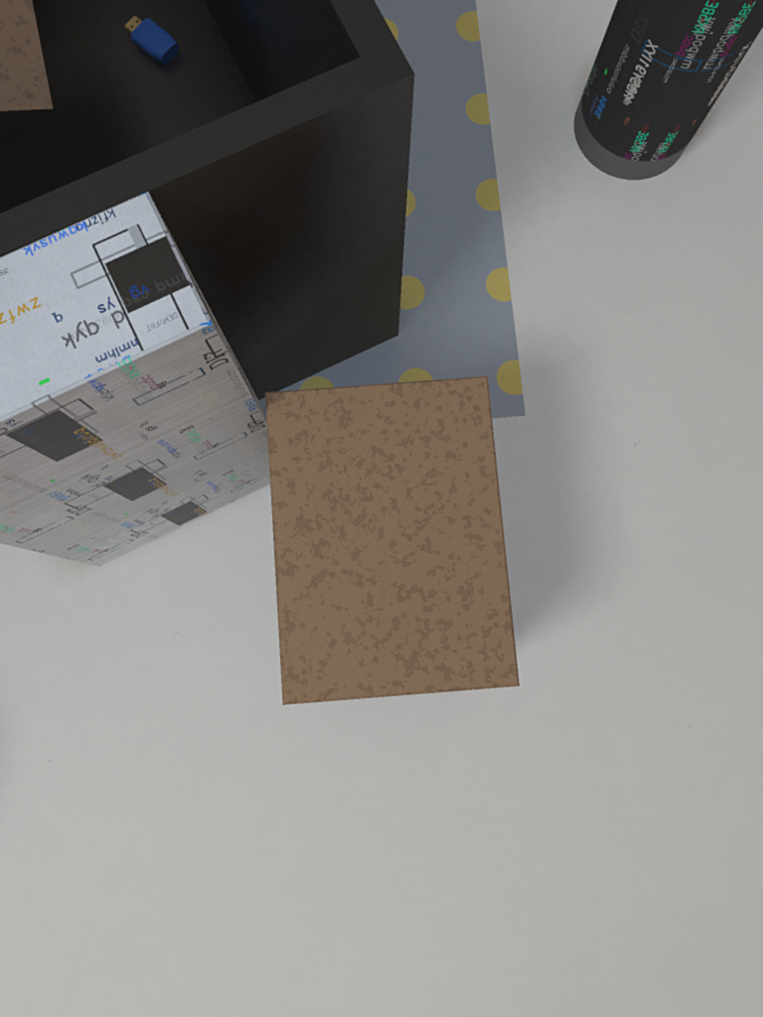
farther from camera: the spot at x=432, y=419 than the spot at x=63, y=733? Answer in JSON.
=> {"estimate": false}
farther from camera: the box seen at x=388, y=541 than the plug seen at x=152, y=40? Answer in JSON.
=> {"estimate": false}
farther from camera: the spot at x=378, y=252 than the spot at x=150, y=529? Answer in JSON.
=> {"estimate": false}
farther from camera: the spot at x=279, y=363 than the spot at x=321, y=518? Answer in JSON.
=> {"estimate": true}
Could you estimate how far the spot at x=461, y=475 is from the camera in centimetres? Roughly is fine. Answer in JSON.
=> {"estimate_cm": 25}
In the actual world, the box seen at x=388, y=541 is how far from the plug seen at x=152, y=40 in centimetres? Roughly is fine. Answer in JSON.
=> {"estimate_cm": 29}
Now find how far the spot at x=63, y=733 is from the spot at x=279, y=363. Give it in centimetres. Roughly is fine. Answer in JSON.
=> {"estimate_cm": 18}
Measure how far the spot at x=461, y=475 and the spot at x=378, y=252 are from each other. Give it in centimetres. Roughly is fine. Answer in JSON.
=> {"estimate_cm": 9}
